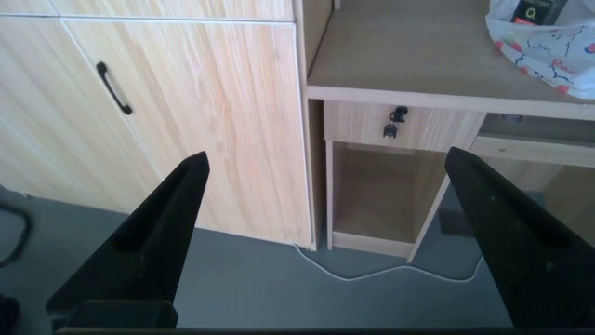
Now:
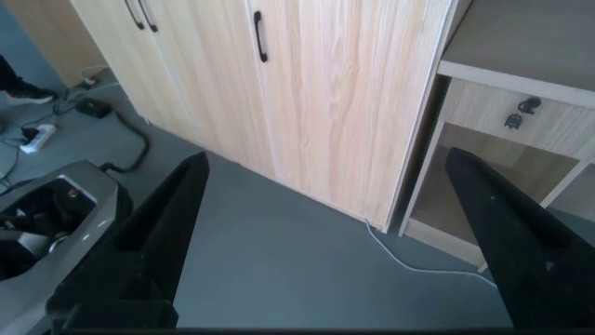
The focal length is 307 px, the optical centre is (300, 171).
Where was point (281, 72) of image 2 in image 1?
[151, 121]
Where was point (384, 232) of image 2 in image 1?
[314, 249]
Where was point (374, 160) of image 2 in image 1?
[279, 189]
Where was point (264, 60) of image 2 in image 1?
[128, 112]
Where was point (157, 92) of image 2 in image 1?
[21, 162]
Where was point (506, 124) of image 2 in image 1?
[385, 134]
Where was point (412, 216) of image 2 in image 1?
[335, 229]
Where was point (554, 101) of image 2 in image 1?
[417, 108]
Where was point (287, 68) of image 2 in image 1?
[157, 116]
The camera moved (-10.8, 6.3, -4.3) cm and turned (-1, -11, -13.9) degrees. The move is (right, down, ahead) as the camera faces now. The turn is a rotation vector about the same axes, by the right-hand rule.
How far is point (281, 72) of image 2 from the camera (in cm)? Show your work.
Match in image 1: (151, 121)
Lens distortion: small
Corrected for the turn = (151, 121) rotated by (1, 11, 13.9) degrees = (233, 94)
Disparity in x = 233 − 281 = -48 px
Pixels from centre = 233 − 300 = -67 px
Depth = (focal length × move right − pixels from centre × move ahead) / disparity = (307 × (-10.8) − (-67) × (-4.3)) / (-48) = (-3315.6 − 288.1) / (-48) = -3603.7 / (-48) = 75.1 cm
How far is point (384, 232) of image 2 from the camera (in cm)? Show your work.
Match in image 1: (314, 249)
Lens distortion: small
Corrected for the turn = (314, 249) rotated by (1, 11, 13.9) degrees = (354, 253)
Disparity in x = 354 − 384 = -30 px
Pixels from centre = 354 − 300 = 54 px
Depth = (focal length × move right − pixels from centre × move ahead) / disparity = (307 × (-10.8) − 54 × (-4.3)) / (-30) = (-3315.6 − (-232.2)) / (-30) = -3083.4 / (-30) = 102.8 cm
